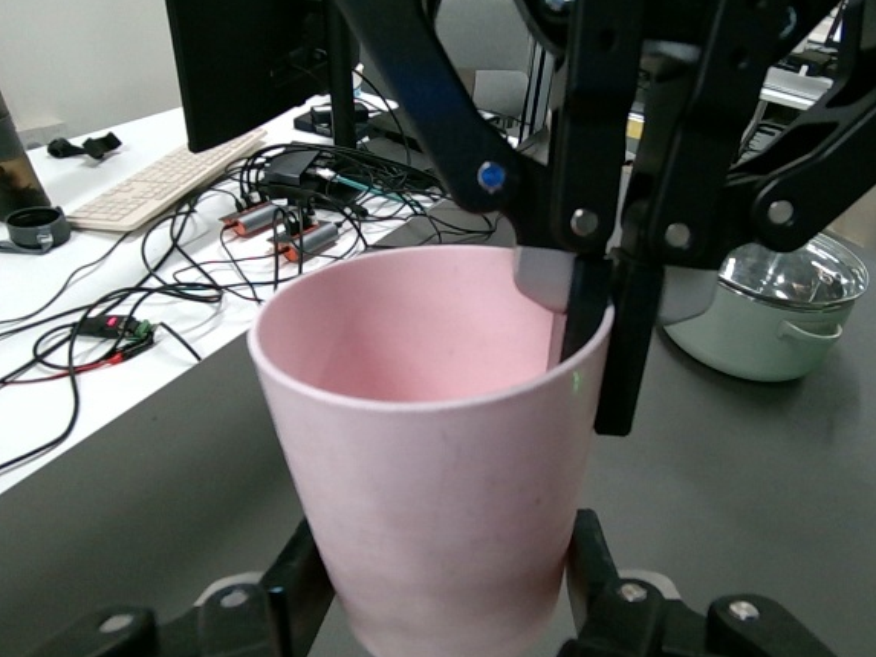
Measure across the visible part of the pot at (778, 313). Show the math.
Actual size ~ 23.4 cm
Edges: (720, 370), (835, 241)
Size in pixels = sqrt((835 - 720)**2 + (370 - 241)**2) = 173 px
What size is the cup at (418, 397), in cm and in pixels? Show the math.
Actual size ~ 9.8 cm
Edges: (373, 654), (445, 246)
Size in pixels = sqrt((445 - 373)**2 + (654 - 246)**2) = 414 px
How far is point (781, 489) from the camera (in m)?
0.662
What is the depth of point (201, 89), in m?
0.799
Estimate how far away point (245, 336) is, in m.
0.759
